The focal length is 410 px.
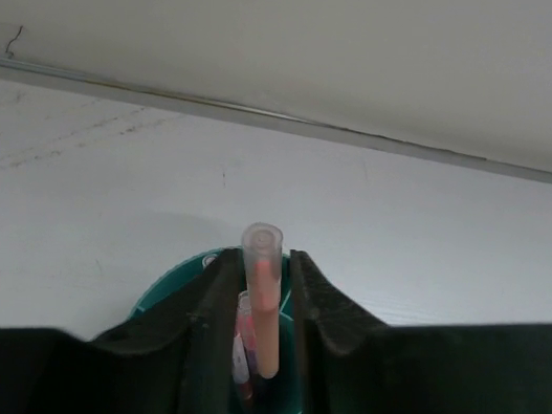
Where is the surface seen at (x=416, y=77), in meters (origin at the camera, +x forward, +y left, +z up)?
(0.391, -0.134, 0.124)

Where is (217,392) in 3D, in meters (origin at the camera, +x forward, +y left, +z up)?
(0.102, 0.015, -0.047)

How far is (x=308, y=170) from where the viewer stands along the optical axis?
0.411 metres

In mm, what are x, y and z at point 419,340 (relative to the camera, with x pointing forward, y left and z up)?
(33, -12, -11)

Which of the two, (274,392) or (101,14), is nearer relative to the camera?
(274,392)

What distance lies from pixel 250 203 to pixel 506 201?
294mm

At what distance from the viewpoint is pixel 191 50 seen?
381 millimetres

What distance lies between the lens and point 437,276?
0.393m

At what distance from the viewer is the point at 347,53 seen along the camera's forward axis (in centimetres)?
37.2

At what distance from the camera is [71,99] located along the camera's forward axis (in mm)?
382

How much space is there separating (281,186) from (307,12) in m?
0.153

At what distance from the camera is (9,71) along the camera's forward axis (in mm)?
386

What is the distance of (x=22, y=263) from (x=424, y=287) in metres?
0.344

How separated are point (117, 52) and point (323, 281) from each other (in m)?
0.363

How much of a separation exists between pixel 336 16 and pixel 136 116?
20.2 centimetres

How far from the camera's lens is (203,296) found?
98 millimetres

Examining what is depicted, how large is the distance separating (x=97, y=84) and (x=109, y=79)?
0.014 meters

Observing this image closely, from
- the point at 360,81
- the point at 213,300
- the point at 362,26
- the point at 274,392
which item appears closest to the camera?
the point at 213,300

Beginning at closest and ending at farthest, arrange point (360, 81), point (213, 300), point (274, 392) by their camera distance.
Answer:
1. point (213, 300)
2. point (274, 392)
3. point (360, 81)

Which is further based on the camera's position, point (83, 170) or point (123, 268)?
point (83, 170)

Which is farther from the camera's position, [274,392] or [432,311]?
[432,311]

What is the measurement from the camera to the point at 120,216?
1.131ft

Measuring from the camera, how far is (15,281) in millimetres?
304
